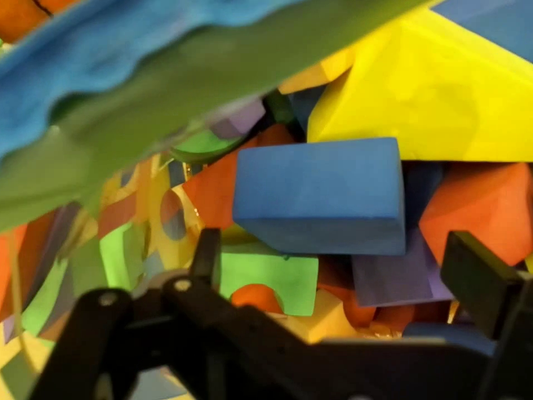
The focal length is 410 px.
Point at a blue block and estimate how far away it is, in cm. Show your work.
Position in the image: (318, 181)
Edge pixels: (234, 196), (403, 196)
Size in pixels = 403 - 234 = 169 px
Physical size ~ 7.7 cm
Depth = focal length * physical size / size in pixels = 410 * 7.7 / 169 = 18.7 cm
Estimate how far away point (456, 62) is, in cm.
16.8
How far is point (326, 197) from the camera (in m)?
0.182
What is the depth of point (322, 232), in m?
0.203
